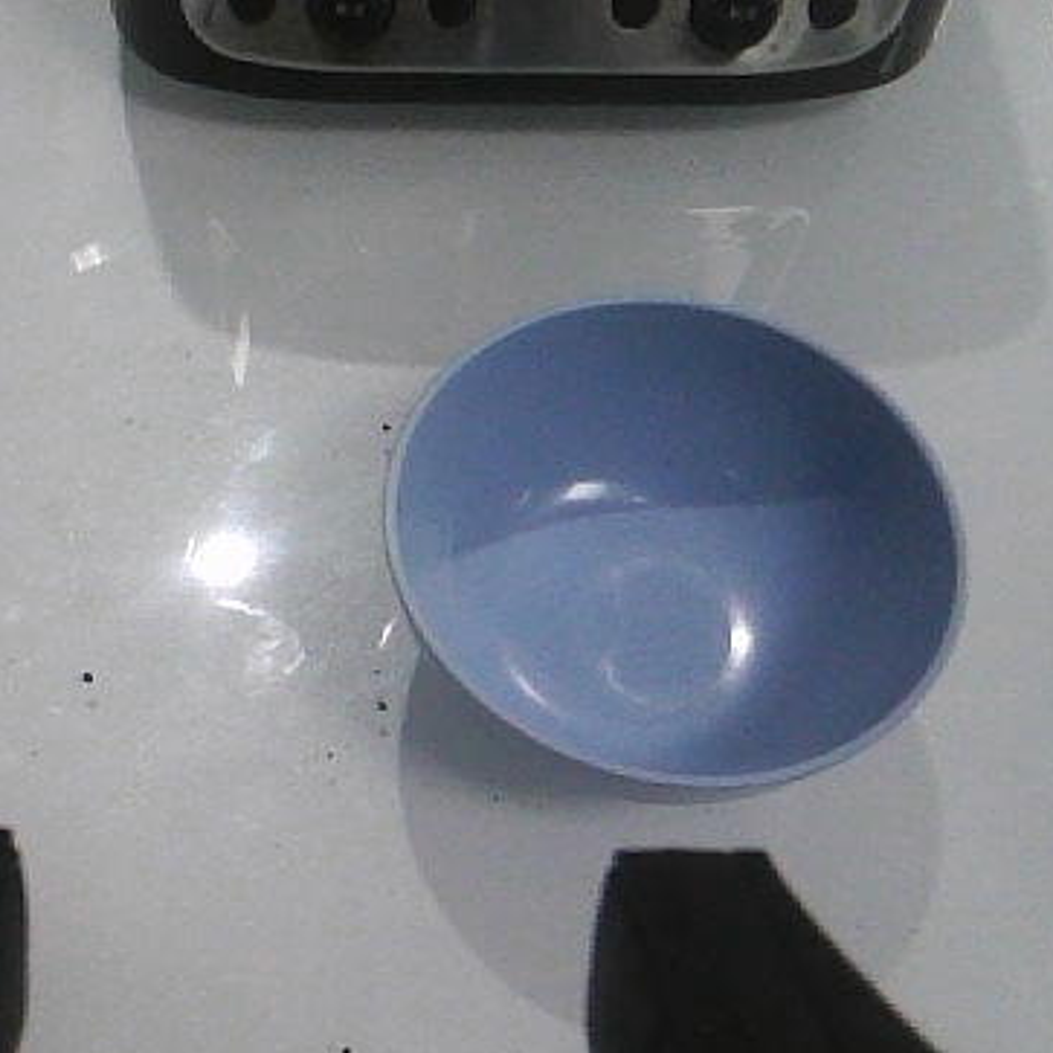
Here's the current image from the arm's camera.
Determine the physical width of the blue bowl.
The width across the blue bowl works out to 13.4cm.
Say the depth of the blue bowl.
The blue bowl sits 39.4cm from the camera.
